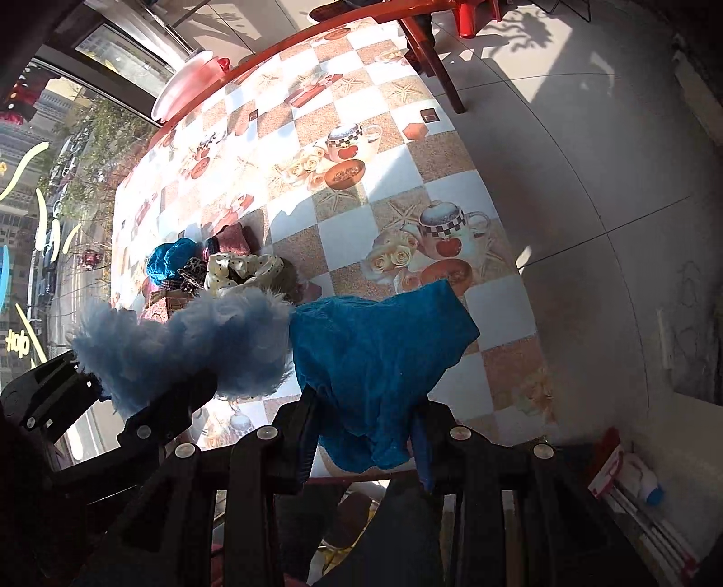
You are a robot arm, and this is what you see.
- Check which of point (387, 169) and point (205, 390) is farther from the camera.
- Point (387, 169)
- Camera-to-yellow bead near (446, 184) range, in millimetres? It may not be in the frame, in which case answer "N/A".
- N/A
